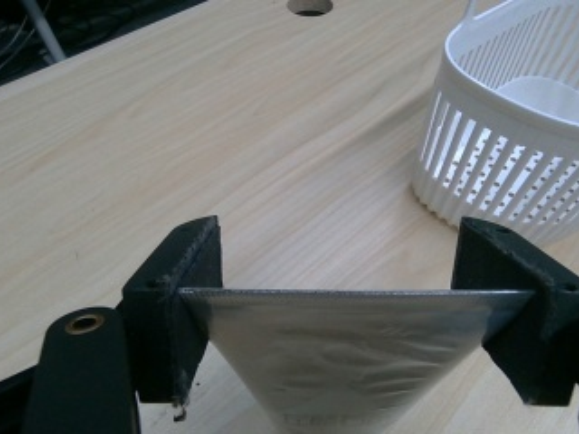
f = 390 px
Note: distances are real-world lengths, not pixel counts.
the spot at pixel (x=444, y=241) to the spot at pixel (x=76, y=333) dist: 0.220 meters.
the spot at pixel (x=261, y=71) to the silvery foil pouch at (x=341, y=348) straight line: 0.318 meters.
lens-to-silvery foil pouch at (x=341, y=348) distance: 0.071 meters.
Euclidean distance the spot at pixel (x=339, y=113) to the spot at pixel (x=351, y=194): 0.083 meters.
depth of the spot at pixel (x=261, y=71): 0.348 meters.
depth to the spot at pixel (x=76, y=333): 0.064 meters.
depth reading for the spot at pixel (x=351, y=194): 0.264 meters.
